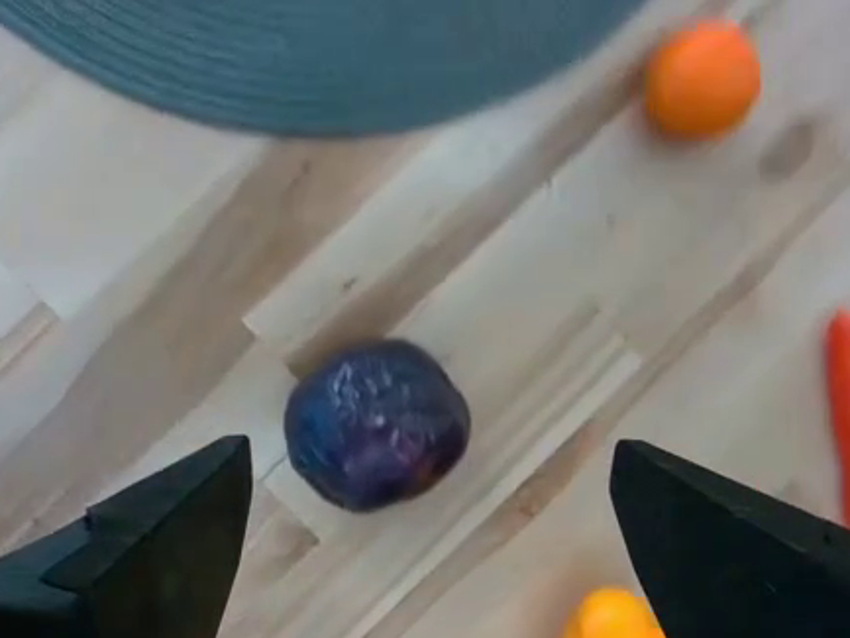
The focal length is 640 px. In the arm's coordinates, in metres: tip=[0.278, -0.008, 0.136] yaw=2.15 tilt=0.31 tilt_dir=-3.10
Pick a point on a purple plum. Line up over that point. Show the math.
Purple plum: at (377, 425)
Spot straight below the gripper: (368, 392)
Gap right in the picture: about 0.003 m
Gap up in the picture: about -0.010 m
Picture right, in the arm's axes = (cos(yaw), sin(yaw)) = (cos(2.15), sin(2.15)) = (-0.547, 0.837)
Picture up, in the arm's axes = (-sin(yaw), cos(yaw)) = (-0.837, -0.547)
Move = gap right * picture right + gap up * picture up = 0.003 * (-0.547, 0.837) + (-0.010) * (-0.837, -0.547) = (0.007, 0.008) m
New position = tip + move = (0.278, -0.008) + (0.007, 0.008) = (0.285, 0.000) m
Length of the move = sqrt(0.007^2 + 0.008^2) = 0.011 m
Lined up before moving (within 0.02 m)? 0.011 < 0.02, so yes
